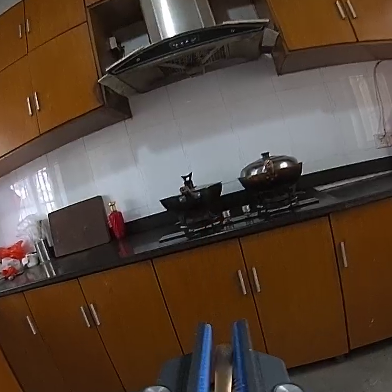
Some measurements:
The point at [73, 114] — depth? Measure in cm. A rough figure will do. Depth: 155 cm.
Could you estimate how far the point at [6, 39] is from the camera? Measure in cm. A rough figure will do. Its depth is about 159 cm.
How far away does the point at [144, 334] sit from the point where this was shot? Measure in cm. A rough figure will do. I'd estimate 136 cm.
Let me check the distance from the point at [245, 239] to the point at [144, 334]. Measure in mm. I get 636 mm.
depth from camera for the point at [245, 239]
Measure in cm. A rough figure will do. Close to 127 cm.
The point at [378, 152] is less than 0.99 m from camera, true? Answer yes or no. no
